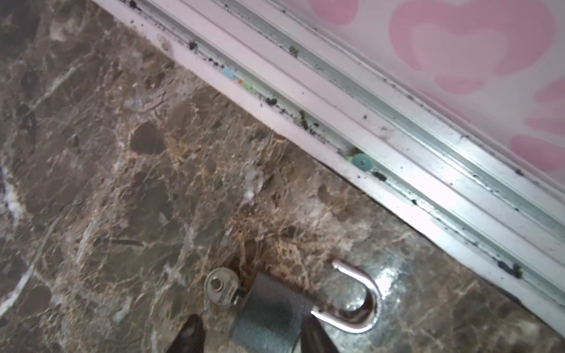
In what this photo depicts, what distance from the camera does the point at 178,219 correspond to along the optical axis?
4.69 inches

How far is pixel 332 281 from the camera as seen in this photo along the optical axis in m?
0.123

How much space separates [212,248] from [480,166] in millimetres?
166

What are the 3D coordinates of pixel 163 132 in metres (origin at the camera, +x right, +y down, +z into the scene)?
(-0.060, -0.020, 0.119)

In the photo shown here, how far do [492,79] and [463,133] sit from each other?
3.7 centimetres

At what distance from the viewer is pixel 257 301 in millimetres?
110

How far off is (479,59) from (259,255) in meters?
0.136

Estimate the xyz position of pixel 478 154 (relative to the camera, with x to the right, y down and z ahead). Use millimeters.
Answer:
(117, -12, 171)

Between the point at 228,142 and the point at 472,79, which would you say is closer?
the point at 228,142

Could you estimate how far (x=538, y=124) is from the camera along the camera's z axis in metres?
0.148

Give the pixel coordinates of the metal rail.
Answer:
[400,145]

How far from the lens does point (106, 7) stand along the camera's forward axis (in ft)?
0.386

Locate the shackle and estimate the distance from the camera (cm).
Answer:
(358, 301), 12.4 cm

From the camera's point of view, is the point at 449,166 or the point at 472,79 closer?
the point at 472,79

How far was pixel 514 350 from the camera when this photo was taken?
0.421ft

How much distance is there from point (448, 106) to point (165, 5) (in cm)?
17.6

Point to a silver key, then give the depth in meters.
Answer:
(221, 290), 0.118 meters

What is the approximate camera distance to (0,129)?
114 millimetres

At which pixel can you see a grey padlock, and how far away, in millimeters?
[268, 320], 110 millimeters

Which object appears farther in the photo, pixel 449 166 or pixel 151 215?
pixel 449 166

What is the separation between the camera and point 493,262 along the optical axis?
0.147 m
